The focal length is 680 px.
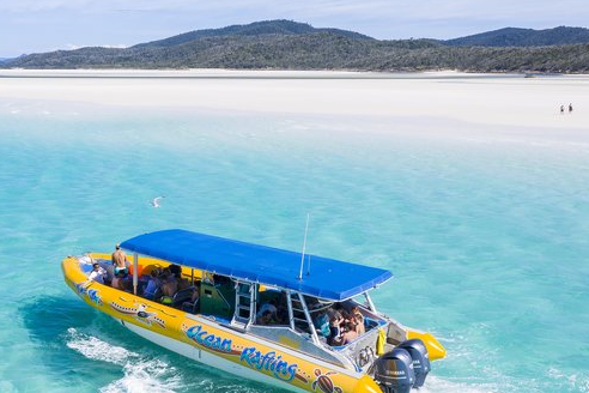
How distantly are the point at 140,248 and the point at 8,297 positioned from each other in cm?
386

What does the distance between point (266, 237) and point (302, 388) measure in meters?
8.68

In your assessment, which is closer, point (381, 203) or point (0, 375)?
point (0, 375)

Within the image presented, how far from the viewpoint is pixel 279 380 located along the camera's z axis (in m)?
9.77

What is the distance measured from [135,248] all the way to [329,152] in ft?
67.4

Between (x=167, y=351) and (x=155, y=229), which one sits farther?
(x=155, y=229)

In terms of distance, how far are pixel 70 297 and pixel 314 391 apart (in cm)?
660

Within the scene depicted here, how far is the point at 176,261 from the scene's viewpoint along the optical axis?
36.4 feet

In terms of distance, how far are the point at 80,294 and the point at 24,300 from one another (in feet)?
6.01

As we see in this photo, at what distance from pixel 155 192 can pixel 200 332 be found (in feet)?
43.9

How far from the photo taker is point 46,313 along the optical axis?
12.8m

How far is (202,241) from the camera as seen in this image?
1203cm

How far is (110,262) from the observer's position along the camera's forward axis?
13.5 metres

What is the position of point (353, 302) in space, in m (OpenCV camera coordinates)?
(0.94, 1.69, 10.81)

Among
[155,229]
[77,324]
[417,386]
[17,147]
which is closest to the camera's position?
[417,386]

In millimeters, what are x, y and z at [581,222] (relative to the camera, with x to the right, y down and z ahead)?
(8303, 763, 20160)

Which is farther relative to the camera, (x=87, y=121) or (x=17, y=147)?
(x=87, y=121)

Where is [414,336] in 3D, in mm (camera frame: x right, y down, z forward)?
(1874, 2179, 10610)

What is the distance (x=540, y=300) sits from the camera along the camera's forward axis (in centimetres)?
1425

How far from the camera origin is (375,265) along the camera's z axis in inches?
633

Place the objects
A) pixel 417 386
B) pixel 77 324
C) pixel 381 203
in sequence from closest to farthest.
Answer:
pixel 417 386
pixel 77 324
pixel 381 203

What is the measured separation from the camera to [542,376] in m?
10.9

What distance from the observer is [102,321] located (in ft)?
41.1
